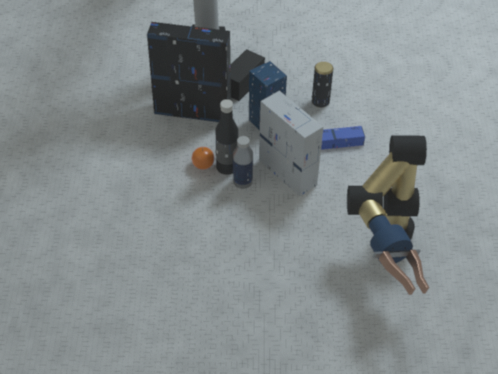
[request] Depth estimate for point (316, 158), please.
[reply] Point (316, 158) sits about 2.28 m away.
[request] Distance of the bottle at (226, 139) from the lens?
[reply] Somewhere near 2.29 m.
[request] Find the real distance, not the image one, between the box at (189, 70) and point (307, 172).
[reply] It comes to 0.42 m.
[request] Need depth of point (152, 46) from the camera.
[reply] Estimated at 2.35 m.
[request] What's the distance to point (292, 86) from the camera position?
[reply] I'd say 2.62 m.
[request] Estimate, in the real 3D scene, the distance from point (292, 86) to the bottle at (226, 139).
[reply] 0.42 m
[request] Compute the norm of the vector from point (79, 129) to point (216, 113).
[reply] It's about 0.38 m.
